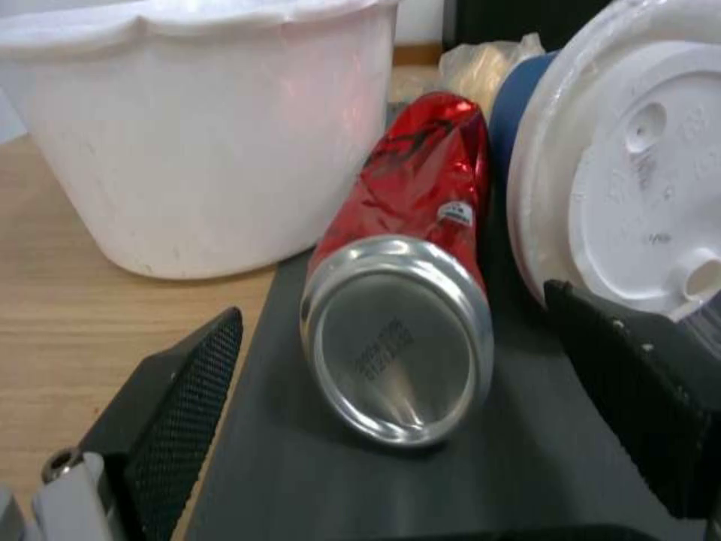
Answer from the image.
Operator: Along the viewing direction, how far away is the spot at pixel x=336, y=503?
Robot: Depth: 11.9 cm.
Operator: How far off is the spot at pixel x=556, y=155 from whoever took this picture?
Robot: About 12.7 cm from the camera.
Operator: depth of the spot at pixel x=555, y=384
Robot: That's 14.5 cm.
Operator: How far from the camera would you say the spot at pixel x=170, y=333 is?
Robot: It's 18.3 cm away.
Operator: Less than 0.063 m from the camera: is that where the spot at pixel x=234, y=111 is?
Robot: Nope.
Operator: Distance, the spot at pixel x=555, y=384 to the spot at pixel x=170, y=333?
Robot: About 17.5 cm, straight-line.
